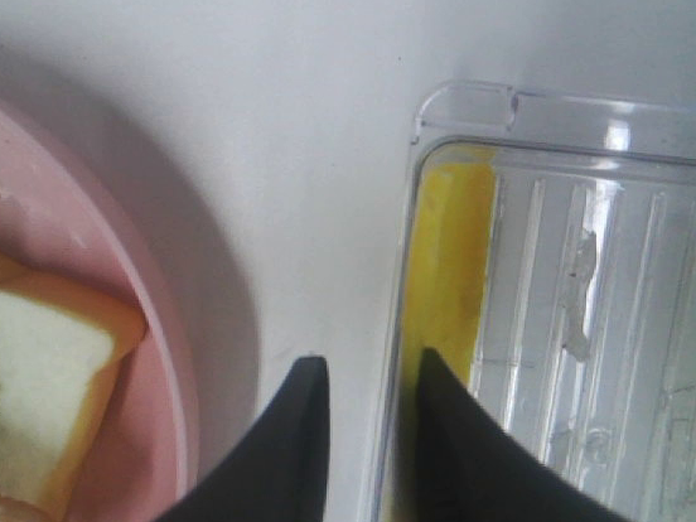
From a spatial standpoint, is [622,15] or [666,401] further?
[666,401]

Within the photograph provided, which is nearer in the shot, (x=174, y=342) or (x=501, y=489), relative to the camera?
(x=501, y=489)

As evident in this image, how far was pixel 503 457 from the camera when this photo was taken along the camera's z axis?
3.22 inches

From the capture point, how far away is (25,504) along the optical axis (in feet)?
0.545

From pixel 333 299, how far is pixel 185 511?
11.4 cm

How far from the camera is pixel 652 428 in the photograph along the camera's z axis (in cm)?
18.5

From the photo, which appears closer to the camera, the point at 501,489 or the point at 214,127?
the point at 501,489

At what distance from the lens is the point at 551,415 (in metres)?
0.186

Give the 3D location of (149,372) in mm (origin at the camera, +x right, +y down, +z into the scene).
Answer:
(-55, 31, 179)

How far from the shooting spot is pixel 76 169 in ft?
0.535

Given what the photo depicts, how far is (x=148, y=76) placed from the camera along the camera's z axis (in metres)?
0.174

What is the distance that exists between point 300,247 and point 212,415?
2.30 inches

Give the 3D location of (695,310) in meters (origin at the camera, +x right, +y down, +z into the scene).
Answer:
(0.097, 0.014, 0.178)

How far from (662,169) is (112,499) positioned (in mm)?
183

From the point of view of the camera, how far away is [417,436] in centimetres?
10.3

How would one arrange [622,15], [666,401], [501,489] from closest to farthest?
[501,489] < [622,15] < [666,401]

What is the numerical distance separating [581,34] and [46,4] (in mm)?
144

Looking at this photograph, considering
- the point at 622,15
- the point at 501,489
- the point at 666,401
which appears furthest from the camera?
the point at 666,401

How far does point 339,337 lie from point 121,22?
0.350 feet

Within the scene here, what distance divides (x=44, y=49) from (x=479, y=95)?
0.394ft

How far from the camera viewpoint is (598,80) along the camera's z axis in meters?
0.166

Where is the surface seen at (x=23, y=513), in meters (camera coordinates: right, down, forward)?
(-0.082, 0.064, 0.165)

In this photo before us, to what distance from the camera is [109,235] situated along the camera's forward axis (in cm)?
14.9
